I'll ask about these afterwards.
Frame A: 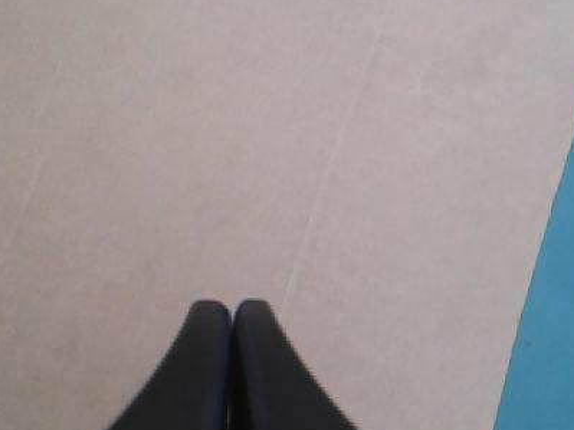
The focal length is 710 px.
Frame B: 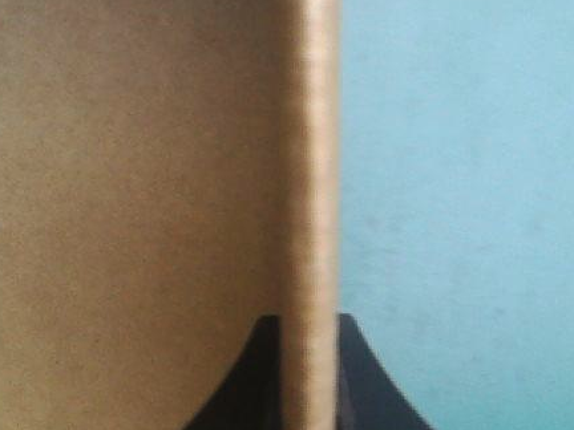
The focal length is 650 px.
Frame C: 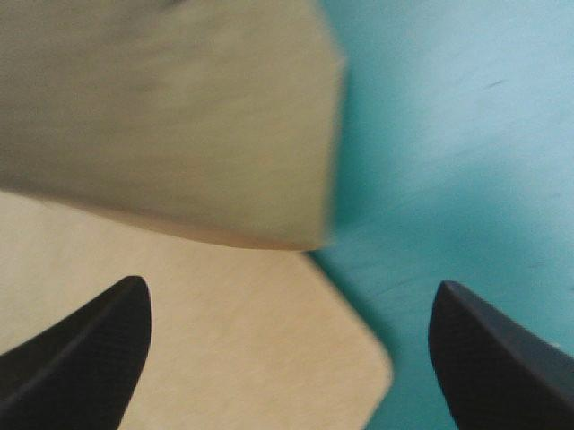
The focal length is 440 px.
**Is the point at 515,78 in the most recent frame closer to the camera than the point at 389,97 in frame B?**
yep

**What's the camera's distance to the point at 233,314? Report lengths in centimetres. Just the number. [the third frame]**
27.1

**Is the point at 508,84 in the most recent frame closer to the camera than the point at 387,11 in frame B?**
yep

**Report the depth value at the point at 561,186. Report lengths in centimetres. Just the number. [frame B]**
27.9

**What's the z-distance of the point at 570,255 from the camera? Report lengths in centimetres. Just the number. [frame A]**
34.1

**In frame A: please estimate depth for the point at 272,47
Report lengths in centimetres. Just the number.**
31.9

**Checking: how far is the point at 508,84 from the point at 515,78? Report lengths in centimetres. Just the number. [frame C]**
0.4

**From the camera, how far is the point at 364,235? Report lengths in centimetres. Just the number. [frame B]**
27.1

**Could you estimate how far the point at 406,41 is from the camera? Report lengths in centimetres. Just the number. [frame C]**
22.6

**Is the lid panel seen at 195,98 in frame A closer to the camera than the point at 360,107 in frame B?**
nope

